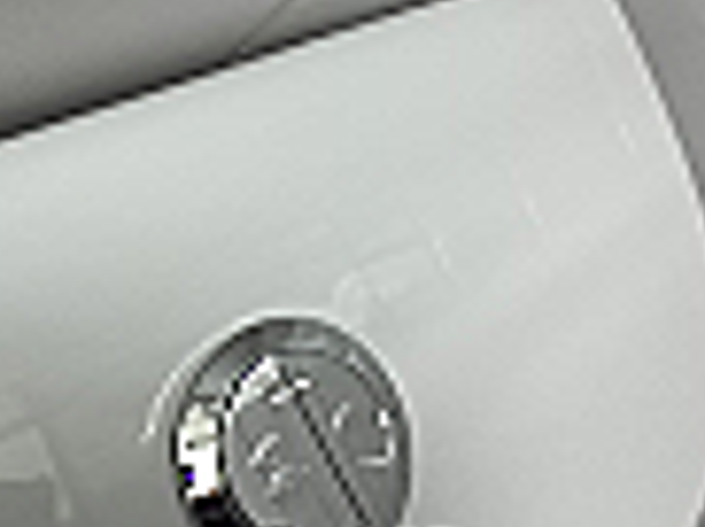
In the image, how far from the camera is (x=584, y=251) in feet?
0.772

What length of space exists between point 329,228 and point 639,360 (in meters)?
0.120

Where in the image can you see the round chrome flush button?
(282, 461)

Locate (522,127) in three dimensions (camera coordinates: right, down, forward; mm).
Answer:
(56, -45, 239)

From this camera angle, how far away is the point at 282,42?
21.6 centimetres

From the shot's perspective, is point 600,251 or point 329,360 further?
point 600,251

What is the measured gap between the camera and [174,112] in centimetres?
17.1

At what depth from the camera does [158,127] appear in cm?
16.7

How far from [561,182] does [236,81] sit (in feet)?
0.383

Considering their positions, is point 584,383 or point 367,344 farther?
point 584,383

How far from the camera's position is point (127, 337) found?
0.145 m

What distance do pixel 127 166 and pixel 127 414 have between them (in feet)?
0.187

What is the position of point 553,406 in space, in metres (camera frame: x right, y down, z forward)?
(0.058, 0.042, 0.206)

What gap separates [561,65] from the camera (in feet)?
0.865

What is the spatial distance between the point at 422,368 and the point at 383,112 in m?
0.076

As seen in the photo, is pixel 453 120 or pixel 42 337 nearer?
pixel 42 337

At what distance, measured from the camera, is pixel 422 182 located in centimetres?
20.5

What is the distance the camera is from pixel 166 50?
0.174 metres
